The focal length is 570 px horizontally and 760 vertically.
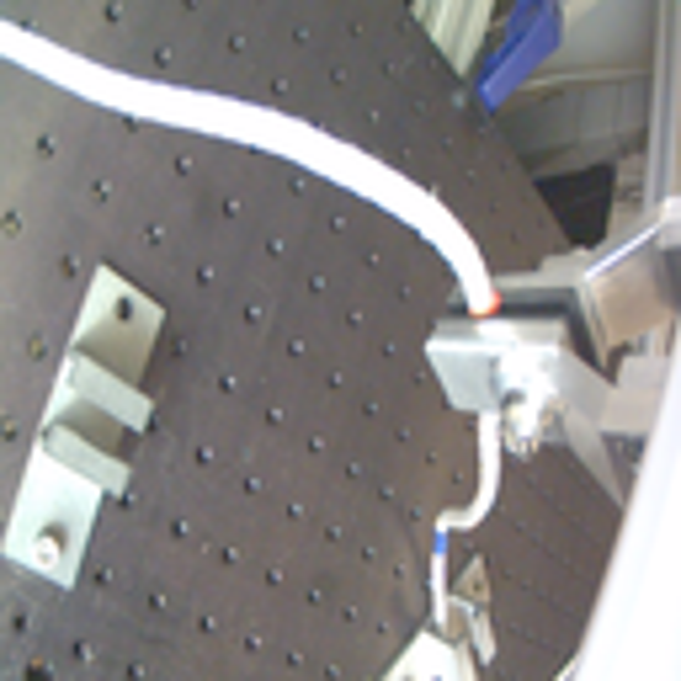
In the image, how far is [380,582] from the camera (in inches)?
11.27

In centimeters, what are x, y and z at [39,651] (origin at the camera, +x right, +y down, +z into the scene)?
(-11.3, 8.8, 18.5)

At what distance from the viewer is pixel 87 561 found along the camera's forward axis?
0.20m

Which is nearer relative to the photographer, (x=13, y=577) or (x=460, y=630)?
(x=13, y=577)

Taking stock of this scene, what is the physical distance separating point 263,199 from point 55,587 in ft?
0.48

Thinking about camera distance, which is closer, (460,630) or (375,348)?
(375,348)

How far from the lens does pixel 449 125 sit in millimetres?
314

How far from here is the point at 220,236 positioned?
0.757 feet

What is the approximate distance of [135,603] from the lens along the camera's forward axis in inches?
8.24

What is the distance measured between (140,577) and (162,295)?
3.35 inches

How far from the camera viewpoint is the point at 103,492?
202 mm

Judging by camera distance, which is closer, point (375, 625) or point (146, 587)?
point (146, 587)

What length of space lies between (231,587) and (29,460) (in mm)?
96

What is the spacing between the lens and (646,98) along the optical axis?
26.58 inches

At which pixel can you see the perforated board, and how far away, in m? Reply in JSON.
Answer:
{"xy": [268, 401], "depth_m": 0.245}

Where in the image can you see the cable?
(321, 146)

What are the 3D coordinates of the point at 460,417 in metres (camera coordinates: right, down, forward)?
(0.071, 0.031, 0.320)

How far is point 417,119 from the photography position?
0.980 feet

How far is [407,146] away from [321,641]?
0.644 ft
